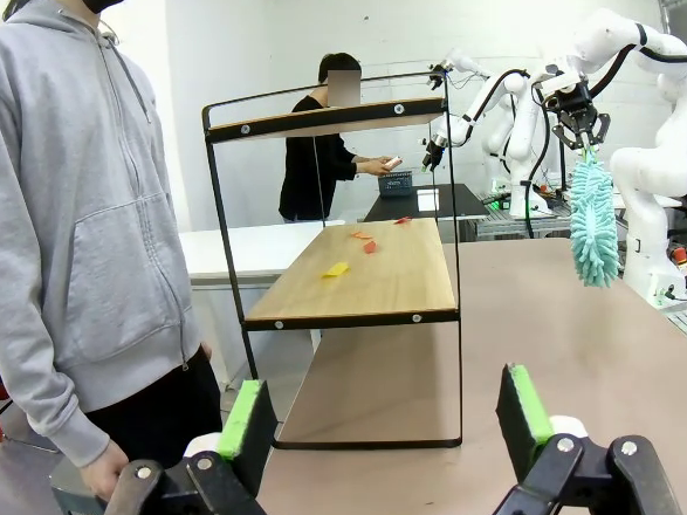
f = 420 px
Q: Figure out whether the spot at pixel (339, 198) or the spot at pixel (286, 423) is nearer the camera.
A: The spot at pixel (286, 423)
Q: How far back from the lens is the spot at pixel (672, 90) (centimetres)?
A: 77.2 centimetres
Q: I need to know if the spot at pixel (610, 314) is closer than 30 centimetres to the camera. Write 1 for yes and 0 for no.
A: 0
